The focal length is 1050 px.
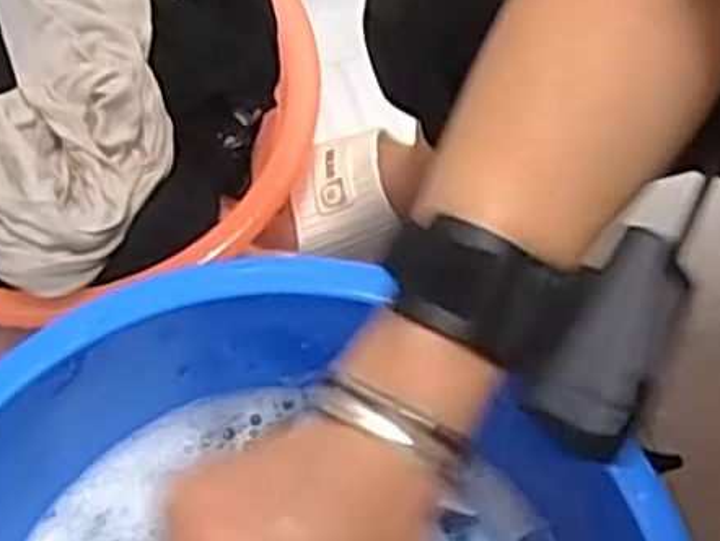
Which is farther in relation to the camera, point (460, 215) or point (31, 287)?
point (31, 287)

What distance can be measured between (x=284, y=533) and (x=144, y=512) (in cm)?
27.0

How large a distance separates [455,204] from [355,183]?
17.00 inches

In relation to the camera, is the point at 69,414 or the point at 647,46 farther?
the point at 69,414

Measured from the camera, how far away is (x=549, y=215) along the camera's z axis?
0.329 metres

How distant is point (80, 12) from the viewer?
679mm

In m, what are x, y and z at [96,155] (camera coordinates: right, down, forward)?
(-0.167, -0.073, 0.667)

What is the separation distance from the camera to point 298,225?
2.571 feet

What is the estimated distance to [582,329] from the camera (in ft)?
1.046

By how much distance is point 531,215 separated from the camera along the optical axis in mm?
329

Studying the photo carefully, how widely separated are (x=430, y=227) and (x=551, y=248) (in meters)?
0.040

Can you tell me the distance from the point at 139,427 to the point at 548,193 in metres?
0.311

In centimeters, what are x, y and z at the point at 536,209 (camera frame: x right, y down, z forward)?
(5.6, -1.9, 32.9)

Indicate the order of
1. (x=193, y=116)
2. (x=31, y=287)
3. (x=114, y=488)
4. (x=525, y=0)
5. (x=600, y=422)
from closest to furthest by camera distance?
(x=600, y=422)
(x=525, y=0)
(x=114, y=488)
(x=31, y=287)
(x=193, y=116)

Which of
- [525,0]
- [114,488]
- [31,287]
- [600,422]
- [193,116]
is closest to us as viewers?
[600,422]

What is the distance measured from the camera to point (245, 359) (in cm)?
58.9

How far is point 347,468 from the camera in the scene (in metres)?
0.317

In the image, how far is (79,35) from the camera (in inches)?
26.96

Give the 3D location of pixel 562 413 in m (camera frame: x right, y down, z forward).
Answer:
(0.060, 0.042, 0.309)

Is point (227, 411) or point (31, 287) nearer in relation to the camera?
point (227, 411)

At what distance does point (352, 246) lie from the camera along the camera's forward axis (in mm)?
767

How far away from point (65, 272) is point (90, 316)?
199mm
